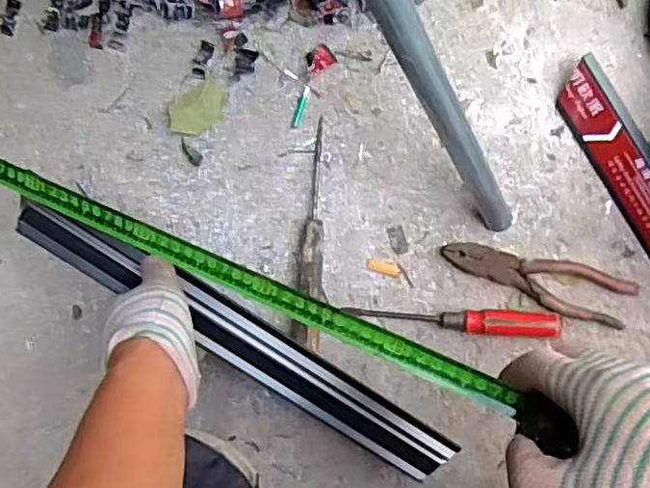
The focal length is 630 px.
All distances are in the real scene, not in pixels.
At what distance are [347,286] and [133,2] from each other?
354mm

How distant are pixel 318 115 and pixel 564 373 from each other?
36.4 cm

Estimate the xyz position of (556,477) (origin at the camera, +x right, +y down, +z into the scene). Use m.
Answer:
(0.116, 0.117, 0.317)

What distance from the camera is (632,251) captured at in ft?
1.928

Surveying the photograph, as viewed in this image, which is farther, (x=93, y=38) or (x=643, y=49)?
(x=93, y=38)

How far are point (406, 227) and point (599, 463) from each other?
13.17 inches

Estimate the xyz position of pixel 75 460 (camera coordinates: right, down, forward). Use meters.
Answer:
(-0.133, 0.115, 0.337)

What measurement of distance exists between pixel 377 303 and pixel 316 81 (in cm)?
22.4

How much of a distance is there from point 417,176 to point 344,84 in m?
0.114

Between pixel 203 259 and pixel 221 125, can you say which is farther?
pixel 221 125

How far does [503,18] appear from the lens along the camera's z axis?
0.594 meters

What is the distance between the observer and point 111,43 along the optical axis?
0.638m

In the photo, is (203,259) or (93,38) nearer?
(203,259)

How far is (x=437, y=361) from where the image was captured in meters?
0.411

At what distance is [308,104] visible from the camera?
620mm

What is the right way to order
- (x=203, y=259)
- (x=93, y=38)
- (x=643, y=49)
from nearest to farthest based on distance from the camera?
(x=203, y=259)
(x=643, y=49)
(x=93, y=38)

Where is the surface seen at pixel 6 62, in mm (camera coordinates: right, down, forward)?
(-328, -187, 652)

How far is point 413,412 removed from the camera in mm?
616

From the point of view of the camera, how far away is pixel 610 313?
1.944 feet

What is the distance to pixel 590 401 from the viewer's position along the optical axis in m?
0.325

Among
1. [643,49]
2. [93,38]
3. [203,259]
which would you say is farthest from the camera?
[93,38]

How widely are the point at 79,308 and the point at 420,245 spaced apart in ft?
1.165

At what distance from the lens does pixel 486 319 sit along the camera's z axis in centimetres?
58.4
